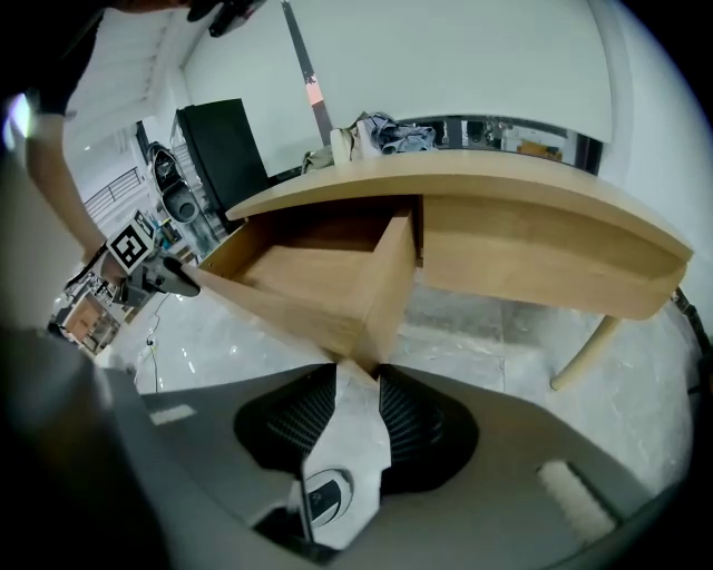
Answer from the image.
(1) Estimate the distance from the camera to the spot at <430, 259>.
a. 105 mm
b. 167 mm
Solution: b
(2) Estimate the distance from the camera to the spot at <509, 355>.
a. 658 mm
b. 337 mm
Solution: b
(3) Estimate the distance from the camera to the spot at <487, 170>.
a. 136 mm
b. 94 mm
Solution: b
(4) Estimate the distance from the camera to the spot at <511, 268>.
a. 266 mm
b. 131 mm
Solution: b
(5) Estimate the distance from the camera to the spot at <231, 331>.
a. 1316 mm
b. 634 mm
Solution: b
